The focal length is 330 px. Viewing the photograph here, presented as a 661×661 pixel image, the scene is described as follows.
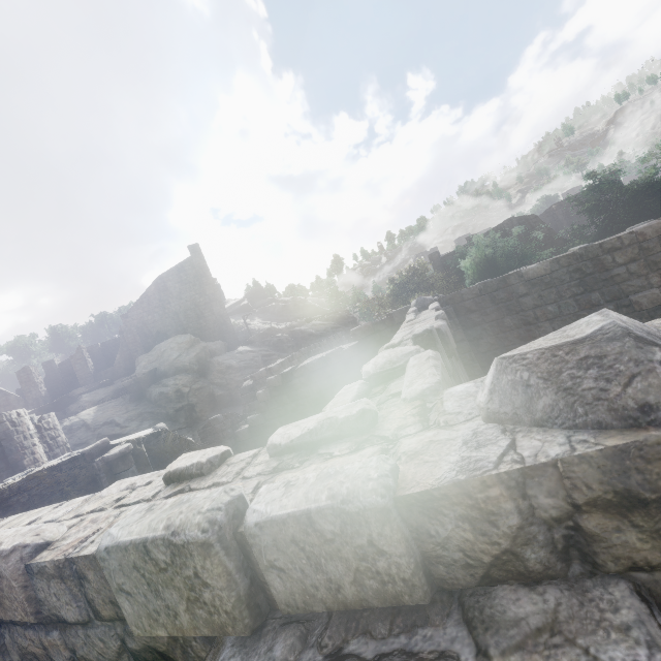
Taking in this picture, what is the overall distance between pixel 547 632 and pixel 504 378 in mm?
615

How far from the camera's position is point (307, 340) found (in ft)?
124

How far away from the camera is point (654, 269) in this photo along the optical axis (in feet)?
27.2

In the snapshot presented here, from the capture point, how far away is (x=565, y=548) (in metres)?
0.81

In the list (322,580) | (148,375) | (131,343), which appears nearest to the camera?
(322,580)

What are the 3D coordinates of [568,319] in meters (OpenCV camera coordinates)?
(6.52, -0.30, 9.05)

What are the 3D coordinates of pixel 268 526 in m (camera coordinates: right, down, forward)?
(-0.20, 0.62, 1.04)

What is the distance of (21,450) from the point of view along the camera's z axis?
1313 cm

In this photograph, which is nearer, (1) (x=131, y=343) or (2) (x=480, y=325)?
(2) (x=480, y=325)

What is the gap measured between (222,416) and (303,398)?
3.74 metres

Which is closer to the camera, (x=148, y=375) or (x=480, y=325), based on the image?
(x=480, y=325)

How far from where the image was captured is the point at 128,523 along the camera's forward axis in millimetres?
1330

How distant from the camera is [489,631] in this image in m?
0.79

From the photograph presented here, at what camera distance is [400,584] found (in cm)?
93

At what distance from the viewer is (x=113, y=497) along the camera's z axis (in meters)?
2.19

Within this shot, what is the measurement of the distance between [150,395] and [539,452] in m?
32.5

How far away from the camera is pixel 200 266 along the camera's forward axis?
3788cm

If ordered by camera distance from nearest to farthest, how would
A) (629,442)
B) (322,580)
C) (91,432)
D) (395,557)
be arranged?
(629,442) < (395,557) < (322,580) < (91,432)

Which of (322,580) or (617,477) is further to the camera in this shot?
(322,580)

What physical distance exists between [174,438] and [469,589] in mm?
12320

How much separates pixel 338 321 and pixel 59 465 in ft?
119

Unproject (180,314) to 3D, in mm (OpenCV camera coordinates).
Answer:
(-16866, -1797, 37094)

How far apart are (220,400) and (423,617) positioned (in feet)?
99.4
